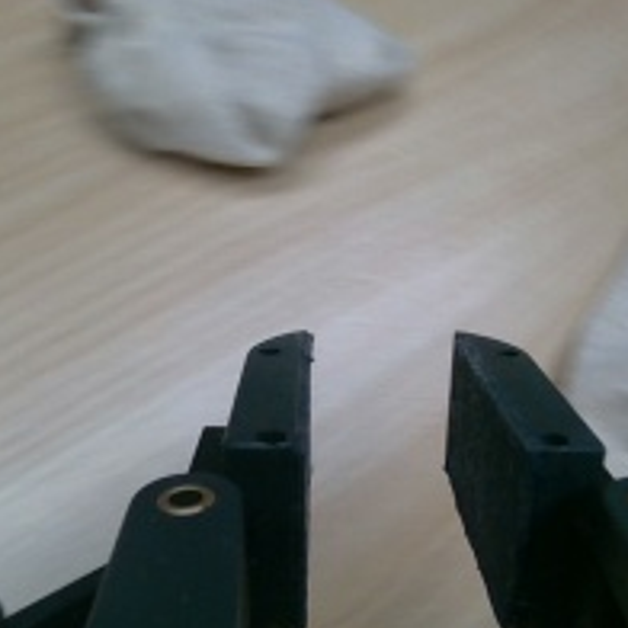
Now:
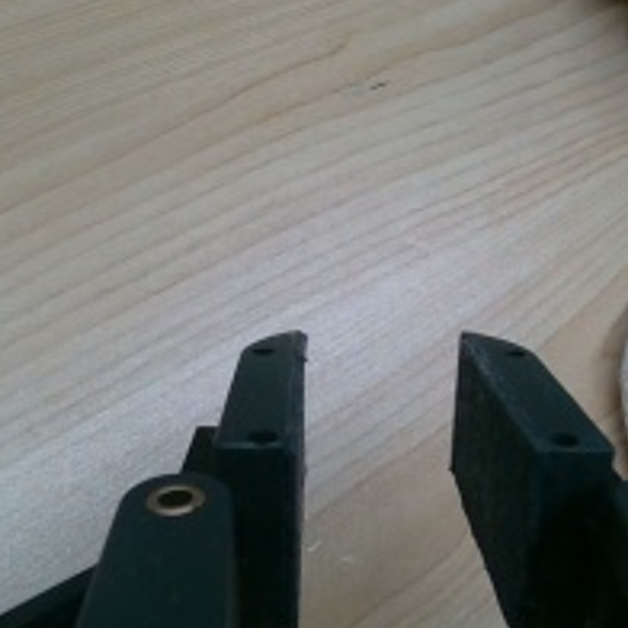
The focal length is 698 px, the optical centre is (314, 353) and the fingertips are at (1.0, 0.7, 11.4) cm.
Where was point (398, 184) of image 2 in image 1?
[351, 218]
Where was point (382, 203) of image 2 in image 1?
[335, 238]
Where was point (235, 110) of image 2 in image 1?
[195, 150]
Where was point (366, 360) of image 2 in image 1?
[320, 393]
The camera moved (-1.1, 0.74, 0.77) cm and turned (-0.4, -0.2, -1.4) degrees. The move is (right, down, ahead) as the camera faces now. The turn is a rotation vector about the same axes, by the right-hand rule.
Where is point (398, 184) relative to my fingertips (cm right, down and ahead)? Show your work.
Same point in image 1: (351, 218)
Lens distortion: small
With the camera's turn undone = (351, 218) rotated by (0.4, 0.2, 1.4) degrees = (357, 214)
Parallax in x = 357 - 398 = -41 px
Pixels from centre = 357 - 314 = 43 px
Depth = (focal length * move right - pixels from centre * move ahead) / parallax = (698 * (-1.1) - 43 * 0.77) / (-41) = (-767.8 - 33.11) / (-41) = -800.91 / (-41) = 19.5 cm
Right of the camera = (x - centre x) * depth / focal length = (398 - 314) * 19.5 / 698 = 2.3 cm
Down from the camera = (y - centre y) * depth / focal length = (184 - 353) * 19.5 / 698 = -4.7 cm
From the fingertips = (right, down, depth) - fingertips = (2.3, -4.7, 19.5) - (1.0, 0.7, 11.4) = (1.3, -5.4, 8.1) cm
If I closed now, would that point be between the fingertips? no
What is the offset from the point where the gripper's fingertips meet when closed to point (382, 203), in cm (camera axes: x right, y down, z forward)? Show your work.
Same point in image 1: (335, 238)
Lens distortion: small
With the camera's turn undone = (335, 238) rotated by (0.4, 0.2, 1.4) degrees = (340, 234)
Parallax in x = 340 - 382 = -42 px
Pixels from centre = 340 - 314 = 26 px
Depth = (focal length * move right - pixels from centre * move ahead) / parallax = (698 * (-1.1) - 26 * 0.77) / (-42) = (-767.8 - 20.02) / (-42) = -787.82 / (-42) = 18.8 cm
Right of the camera = (x - centre x) * depth / focal length = (382 - 314) * 18.8 / 698 = 1.8 cm
Down from the camera = (y - centre y) * depth / focal length = (203 - 353) * 18.8 / 698 = -4.0 cm
From the fingertips = (right, down, depth) - fingertips = (1.8, -4.0, 18.8) - (1.0, 0.7, 11.4) = (0.8, -4.7, 7.4) cm
If I closed now, would that point be between the fingertips? no
